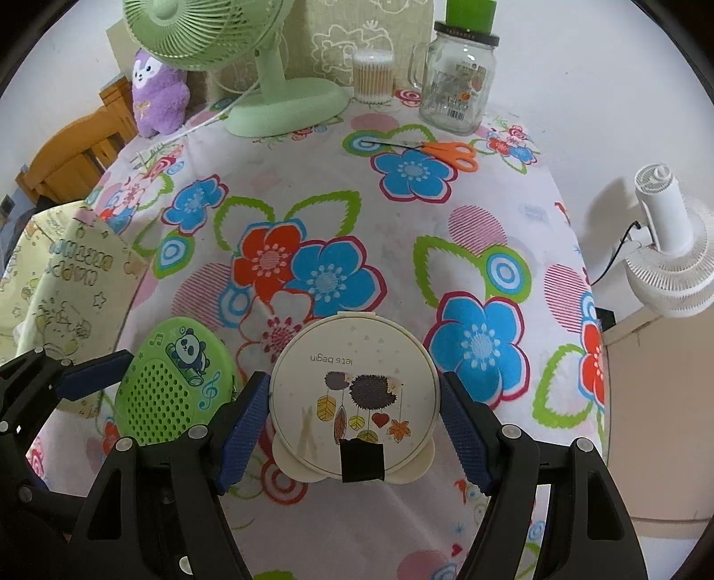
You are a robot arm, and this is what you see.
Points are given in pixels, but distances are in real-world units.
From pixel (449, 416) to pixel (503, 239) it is 17 centimeters.
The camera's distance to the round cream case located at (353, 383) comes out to 11 centimeters.
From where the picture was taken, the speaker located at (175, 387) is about 11 centimeters away.
